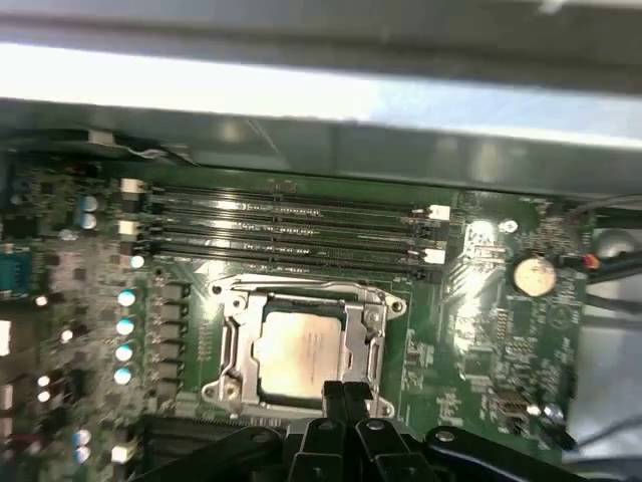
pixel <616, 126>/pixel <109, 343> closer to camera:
pixel <616, 126>
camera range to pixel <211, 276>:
211mm
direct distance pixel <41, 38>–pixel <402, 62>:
51mm
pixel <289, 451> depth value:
104mm
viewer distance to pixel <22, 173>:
211mm
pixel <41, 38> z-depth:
55mm
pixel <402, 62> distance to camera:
54mm
